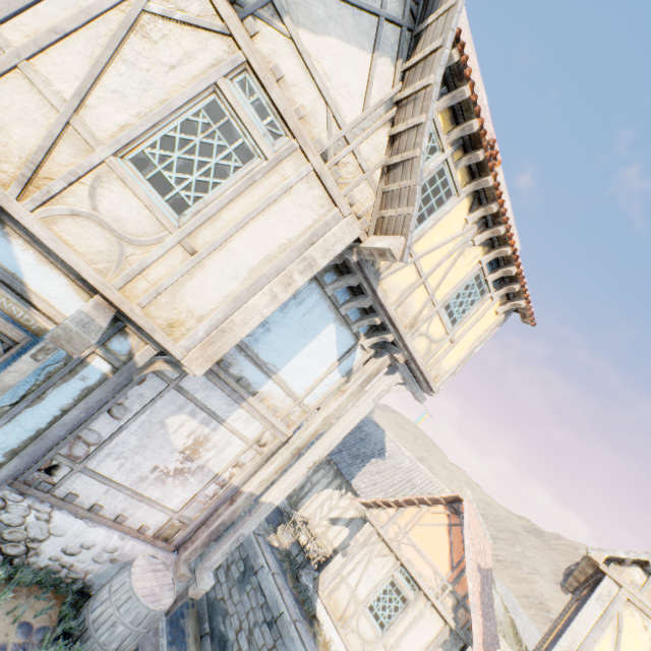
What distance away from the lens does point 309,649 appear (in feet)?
29.3

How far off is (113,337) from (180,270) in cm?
115

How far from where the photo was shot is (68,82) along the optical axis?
10.0ft

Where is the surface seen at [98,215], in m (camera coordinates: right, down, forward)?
(-2.37, -1.15, 3.39)

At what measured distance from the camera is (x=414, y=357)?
269 inches

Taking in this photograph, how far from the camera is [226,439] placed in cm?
603

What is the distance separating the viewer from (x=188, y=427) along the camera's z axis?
18.4ft

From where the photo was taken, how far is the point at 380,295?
590cm

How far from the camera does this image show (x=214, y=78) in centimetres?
350

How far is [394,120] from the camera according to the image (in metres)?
4.71

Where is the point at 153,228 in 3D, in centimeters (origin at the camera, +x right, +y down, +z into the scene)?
(-192, -108, 362)

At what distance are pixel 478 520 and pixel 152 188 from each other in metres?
14.5

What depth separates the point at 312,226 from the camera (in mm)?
4391

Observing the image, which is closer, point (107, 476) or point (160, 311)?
point (160, 311)

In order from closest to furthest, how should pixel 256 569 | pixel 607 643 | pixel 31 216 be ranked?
pixel 31 216
pixel 607 643
pixel 256 569

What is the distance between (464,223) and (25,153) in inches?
256

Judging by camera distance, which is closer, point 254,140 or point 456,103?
point 254,140

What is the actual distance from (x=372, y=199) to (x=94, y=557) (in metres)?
7.23

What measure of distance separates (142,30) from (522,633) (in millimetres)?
39818

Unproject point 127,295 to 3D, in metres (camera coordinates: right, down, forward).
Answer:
(-2.23, -0.34, 3.67)

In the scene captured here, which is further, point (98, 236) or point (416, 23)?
point (416, 23)

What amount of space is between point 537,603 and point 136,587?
9390 cm

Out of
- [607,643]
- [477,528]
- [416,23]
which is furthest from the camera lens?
[477,528]
